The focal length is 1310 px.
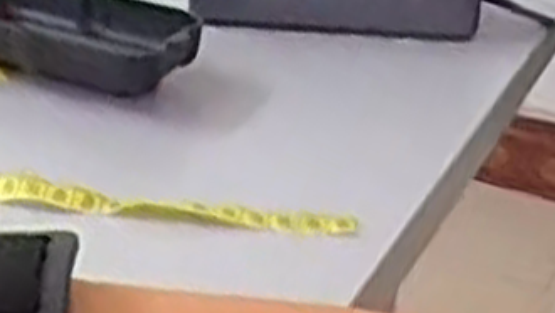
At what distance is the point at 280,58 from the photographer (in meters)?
0.55

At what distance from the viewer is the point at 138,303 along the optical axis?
324 millimetres

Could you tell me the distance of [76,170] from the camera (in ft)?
1.80

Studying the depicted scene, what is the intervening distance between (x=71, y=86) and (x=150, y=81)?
0.04m

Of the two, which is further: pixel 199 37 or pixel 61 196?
pixel 199 37

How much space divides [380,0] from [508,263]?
0.97 meters

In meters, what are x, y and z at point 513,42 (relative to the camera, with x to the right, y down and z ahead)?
(0.099, -0.048, 0.557)

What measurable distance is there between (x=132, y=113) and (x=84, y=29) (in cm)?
5.0

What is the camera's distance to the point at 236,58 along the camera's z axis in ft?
1.78

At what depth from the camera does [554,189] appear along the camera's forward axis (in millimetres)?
1490

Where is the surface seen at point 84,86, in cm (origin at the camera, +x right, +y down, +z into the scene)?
(-7.6, -2.8, 51.2)

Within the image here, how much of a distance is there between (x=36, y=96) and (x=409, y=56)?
0.515ft

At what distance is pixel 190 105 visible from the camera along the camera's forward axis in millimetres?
523

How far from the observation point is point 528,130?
142.9cm

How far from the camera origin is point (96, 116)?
1.702ft

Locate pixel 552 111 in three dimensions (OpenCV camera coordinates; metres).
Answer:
(0.302, -0.049, 1.457)

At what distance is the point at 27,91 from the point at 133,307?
0.22 m

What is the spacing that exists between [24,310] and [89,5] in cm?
25.9

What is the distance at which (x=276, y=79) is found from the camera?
0.54 meters
